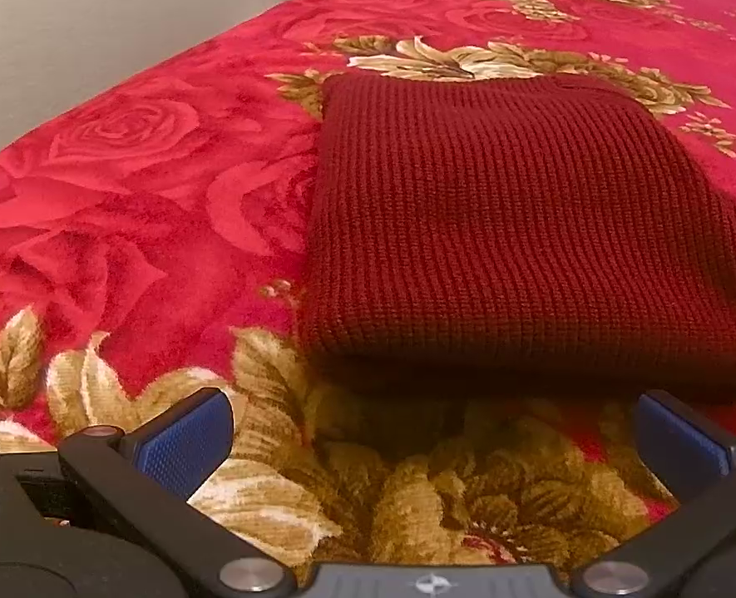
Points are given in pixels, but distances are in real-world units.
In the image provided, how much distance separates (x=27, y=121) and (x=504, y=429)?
59.13 inches

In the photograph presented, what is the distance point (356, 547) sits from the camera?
9.64 inches

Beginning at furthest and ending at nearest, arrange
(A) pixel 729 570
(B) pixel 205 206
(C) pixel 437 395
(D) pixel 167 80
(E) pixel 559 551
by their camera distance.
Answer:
(D) pixel 167 80 → (B) pixel 205 206 → (C) pixel 437 395 → (E) pixel 559 551 → (A) pixel 729 570

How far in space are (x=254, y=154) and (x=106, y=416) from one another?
0.27 metres

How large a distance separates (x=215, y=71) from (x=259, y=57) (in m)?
0.06

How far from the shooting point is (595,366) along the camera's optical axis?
253 millimetres

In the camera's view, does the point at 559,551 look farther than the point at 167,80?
No

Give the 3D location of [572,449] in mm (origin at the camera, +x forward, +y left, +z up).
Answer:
(273, -93, -72)

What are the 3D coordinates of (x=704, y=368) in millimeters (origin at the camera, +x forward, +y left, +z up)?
(250, -150, -34)

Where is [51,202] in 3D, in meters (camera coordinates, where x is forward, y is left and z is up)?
(0.439, 0.250, 0.070)

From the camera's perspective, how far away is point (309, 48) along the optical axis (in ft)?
2.32

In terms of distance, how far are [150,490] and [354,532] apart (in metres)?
0.18

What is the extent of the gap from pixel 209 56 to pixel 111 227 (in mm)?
395

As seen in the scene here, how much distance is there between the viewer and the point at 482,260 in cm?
26.9

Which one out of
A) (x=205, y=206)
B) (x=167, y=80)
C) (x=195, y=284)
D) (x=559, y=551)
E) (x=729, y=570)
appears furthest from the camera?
(x=167, y=80)

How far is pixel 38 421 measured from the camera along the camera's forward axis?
0.950ft

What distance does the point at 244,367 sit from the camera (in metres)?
0.32

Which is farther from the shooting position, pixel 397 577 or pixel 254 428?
pixel 254 428

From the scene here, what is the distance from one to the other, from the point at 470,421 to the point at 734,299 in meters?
0.14

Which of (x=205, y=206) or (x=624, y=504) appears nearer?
(x=624, y=504)

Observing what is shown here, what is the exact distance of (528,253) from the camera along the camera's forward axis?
271mm

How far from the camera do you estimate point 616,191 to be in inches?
11.37

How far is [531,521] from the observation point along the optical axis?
0.25 meters
